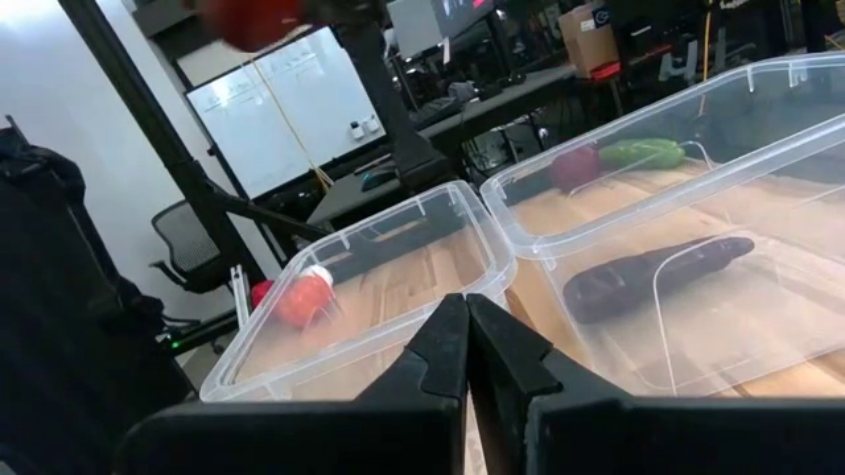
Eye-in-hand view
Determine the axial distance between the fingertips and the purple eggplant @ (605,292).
4.1in forward.
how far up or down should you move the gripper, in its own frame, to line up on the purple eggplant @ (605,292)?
It's 1.9in down.
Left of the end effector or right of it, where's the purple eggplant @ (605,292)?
It's right for the purple eggplant @ (605,292).
